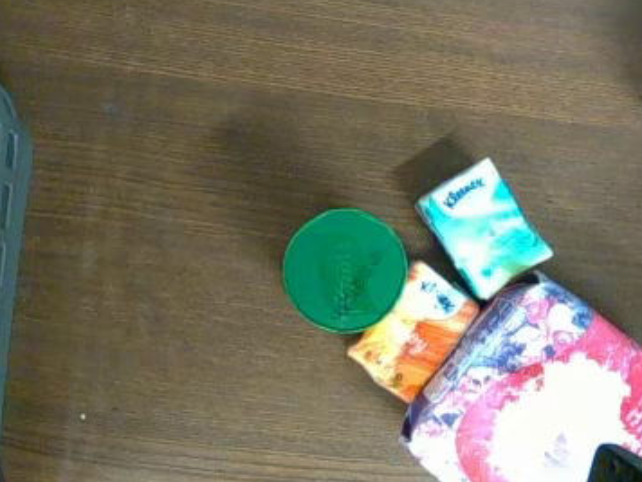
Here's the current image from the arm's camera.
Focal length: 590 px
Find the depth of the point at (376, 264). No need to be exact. 12 inches.
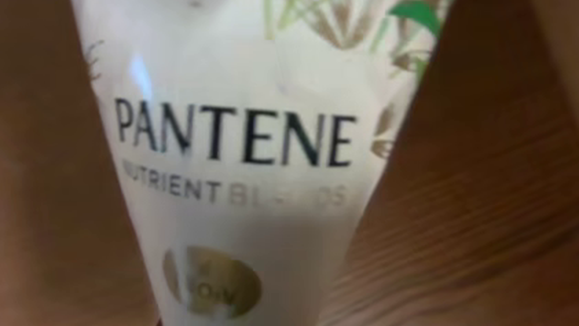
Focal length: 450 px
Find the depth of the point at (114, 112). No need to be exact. 2 inches.
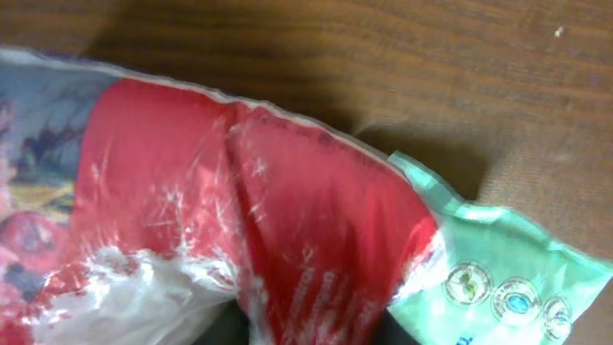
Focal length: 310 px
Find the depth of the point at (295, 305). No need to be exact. 3 inches.
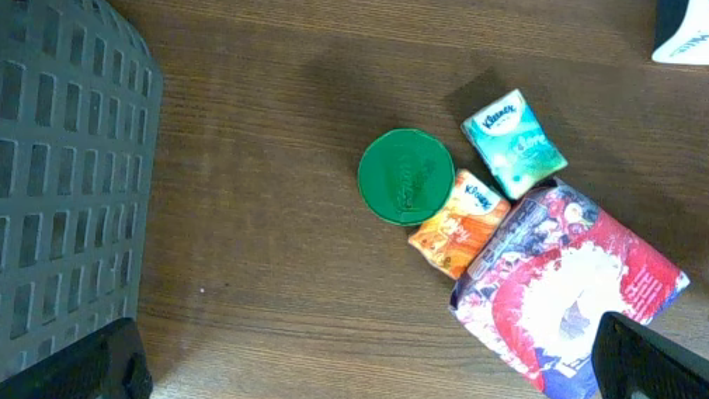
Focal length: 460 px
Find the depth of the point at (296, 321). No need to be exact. 16 inches.
